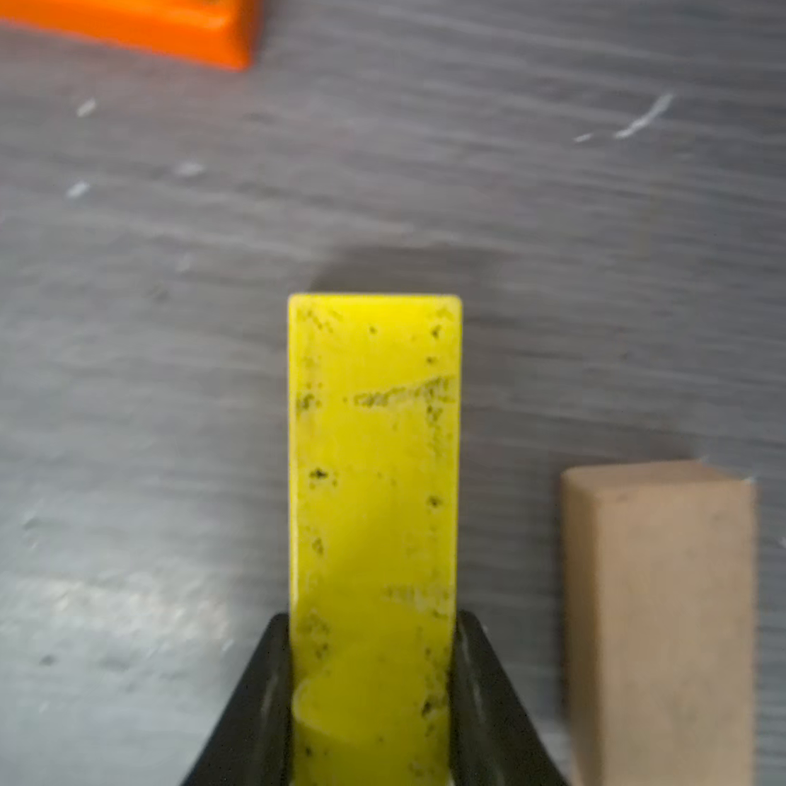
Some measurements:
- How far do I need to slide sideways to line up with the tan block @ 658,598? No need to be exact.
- right: 5cm
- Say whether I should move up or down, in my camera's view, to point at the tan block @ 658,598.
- up
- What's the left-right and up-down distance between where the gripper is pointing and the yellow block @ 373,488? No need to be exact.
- left: 0cm; up: 4cm
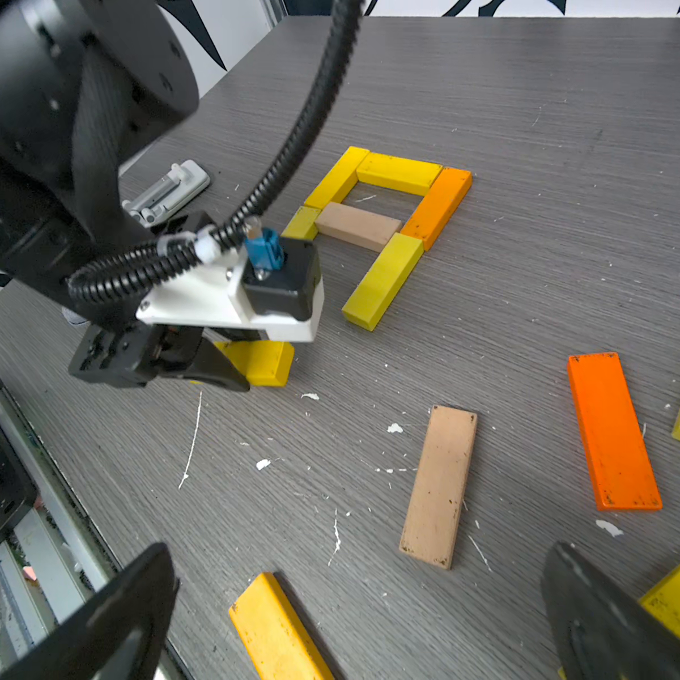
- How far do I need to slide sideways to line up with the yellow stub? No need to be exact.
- left: 7cm
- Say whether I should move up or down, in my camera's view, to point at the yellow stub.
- up
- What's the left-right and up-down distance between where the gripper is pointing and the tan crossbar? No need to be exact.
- left: 1cm; up: 2cm
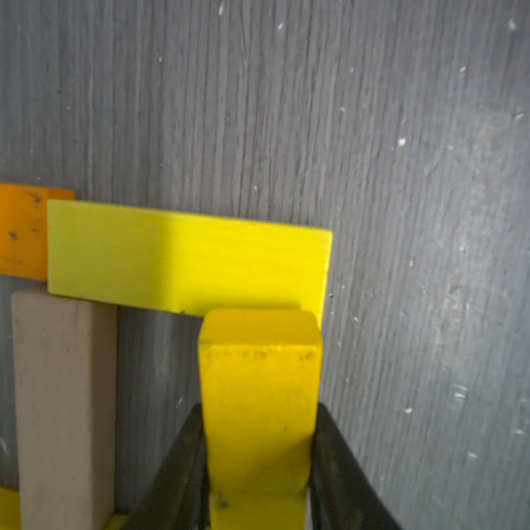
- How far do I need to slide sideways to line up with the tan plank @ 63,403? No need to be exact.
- left: 7cm
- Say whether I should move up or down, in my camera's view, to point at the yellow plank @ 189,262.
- up
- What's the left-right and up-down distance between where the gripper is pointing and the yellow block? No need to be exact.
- right: 0cm; up: 2cm
